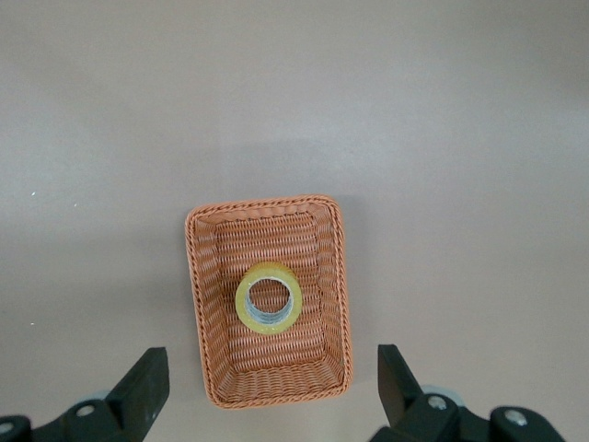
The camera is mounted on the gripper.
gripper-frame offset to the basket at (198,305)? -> left: 14.2 centimetres / down: 11.7 centimetres / forward: 39.1 centimetres
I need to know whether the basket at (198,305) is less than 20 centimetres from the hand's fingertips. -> no
